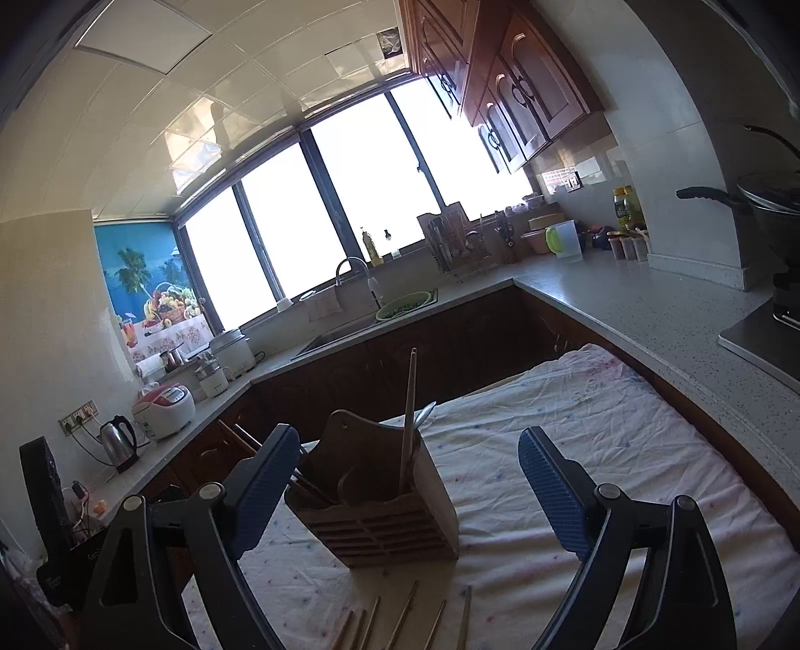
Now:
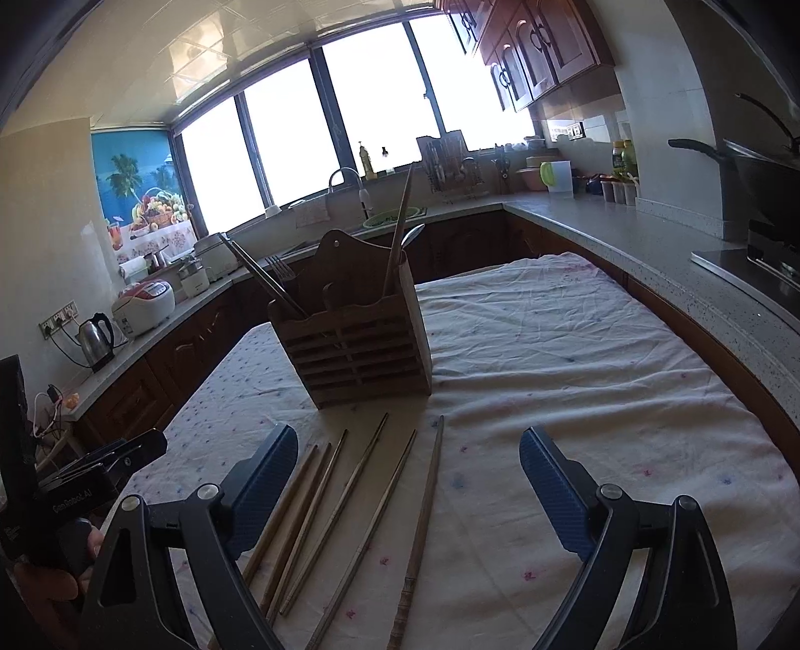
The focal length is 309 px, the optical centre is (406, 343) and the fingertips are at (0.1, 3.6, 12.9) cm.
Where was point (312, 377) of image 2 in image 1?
[339, 549]
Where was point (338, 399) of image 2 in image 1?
[368, 563]
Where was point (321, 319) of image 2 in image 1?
[341, 511]
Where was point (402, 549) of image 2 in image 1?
out of view
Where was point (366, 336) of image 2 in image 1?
[387, 524]
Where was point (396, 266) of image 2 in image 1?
[409, 463]
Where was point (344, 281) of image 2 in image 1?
[359, 468]
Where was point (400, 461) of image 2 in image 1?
[431, 631]
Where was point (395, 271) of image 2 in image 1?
[409, 470]
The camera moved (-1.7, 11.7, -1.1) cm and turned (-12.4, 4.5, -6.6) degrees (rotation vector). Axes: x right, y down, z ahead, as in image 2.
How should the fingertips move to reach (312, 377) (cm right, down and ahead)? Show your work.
Match in image 1: (339, 549)
Lens distortion: too large to triangulate
Depth: about 33.3 cm
Right of the camera: about -10.5 cm
Down from the camera: about 3.8 cm
Offset = (right, down, depth) - fingertips = (-10.5, 3.8, 33.3) - (0.1, 3.6, 12.9) = (-10.6, 0.2, 20.4) cm
Would the fingertips close on that exact spot? no
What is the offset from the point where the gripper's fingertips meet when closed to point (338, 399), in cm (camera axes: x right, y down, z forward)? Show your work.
Match in image 1: (368, 563)
Lens distortion: too large to triangulate
Depth: about 34.5 cm
Right of the camera: about -7.8 cm
Down from the camera: about 6.4 cm
Offset = (right, down, depth) - fingertips = (-7.8, 6.4, 34.5) - (0.1, 3.6, 12.9) = (-7.9, 2.8, 21.6) cm
Would the fingertips close on that exact spot? no
